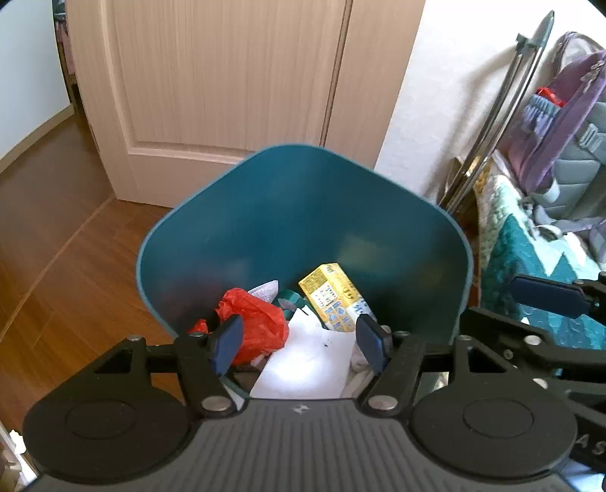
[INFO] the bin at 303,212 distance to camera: 13.2 in
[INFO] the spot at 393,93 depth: 17.8 in
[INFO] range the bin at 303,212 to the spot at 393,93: 12.8 in
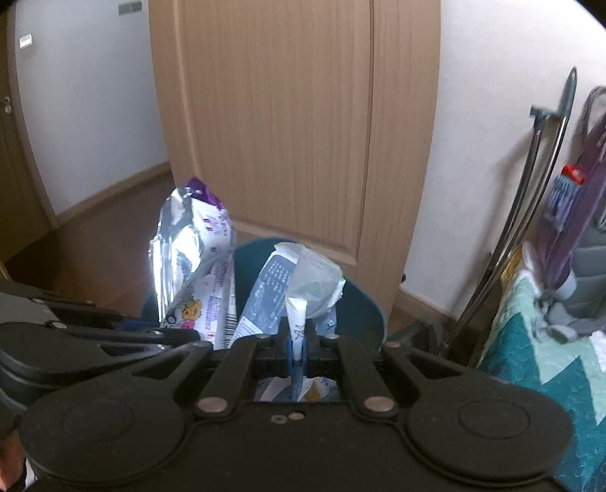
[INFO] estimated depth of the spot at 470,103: 16.6 in
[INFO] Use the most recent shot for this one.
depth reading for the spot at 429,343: 25.2 in
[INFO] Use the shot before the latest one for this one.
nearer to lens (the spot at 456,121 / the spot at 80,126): the spot at 456,121
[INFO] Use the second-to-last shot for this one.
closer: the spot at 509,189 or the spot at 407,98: the spot at 509,189
